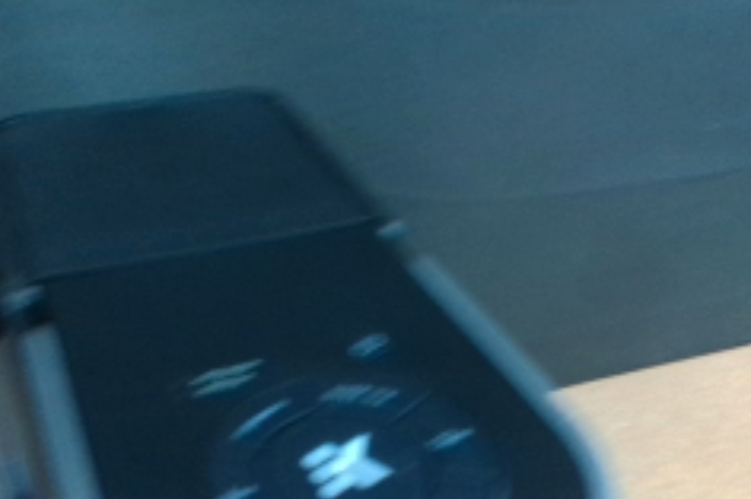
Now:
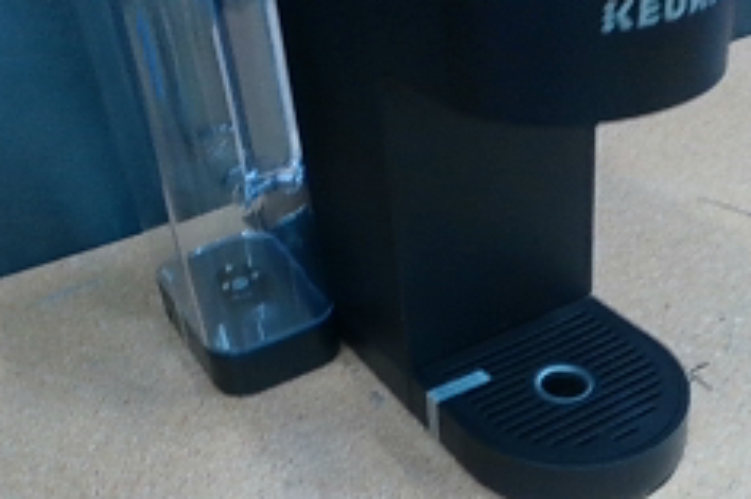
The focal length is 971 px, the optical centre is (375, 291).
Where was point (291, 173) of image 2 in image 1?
out of view
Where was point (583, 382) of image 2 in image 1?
out of view
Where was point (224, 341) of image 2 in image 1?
out of view
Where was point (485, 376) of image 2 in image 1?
out of view
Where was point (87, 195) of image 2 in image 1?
out of view
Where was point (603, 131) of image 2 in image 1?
hidden
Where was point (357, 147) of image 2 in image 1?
out of view
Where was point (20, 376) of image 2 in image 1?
out of view
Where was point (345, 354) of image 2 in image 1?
out of view
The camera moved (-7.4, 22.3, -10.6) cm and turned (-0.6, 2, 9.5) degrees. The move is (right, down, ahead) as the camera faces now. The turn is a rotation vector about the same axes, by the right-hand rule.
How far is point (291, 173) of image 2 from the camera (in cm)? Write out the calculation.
In image 1: out of view, so can't triangulate
Estimated depth ≈ 43.7 cm
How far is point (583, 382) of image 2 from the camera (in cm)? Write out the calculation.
In image 1: out of view, so can't triangulate
Estimated depth ≈ 47.8 cm
